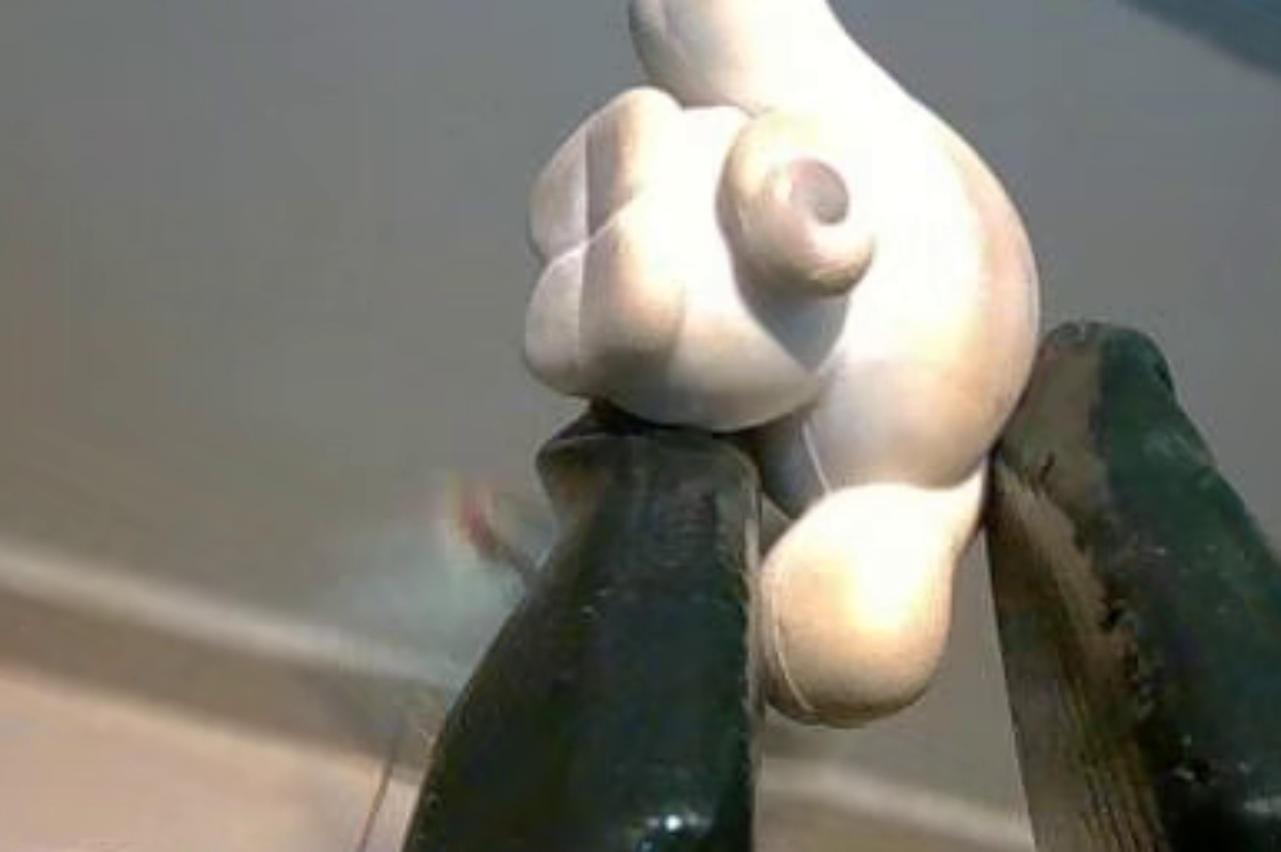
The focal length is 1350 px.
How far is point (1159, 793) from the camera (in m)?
0.062
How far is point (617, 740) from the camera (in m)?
0.061
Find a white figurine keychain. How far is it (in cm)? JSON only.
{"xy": [783, 261], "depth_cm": 8.1}
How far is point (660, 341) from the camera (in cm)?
8.1
